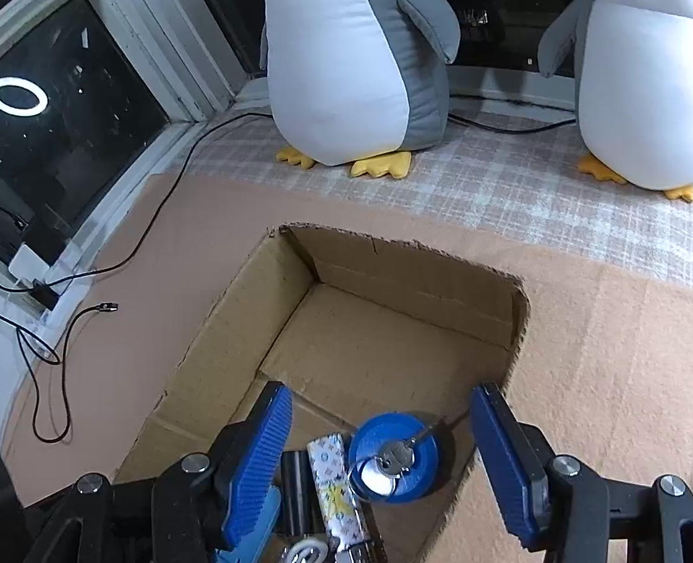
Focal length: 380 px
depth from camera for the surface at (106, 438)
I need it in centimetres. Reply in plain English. 28.8 cm or so.
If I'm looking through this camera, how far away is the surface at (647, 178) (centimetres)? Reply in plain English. Roughly 20.9 cm.
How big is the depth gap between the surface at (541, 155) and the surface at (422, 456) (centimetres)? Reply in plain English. 11.1 cm behind.
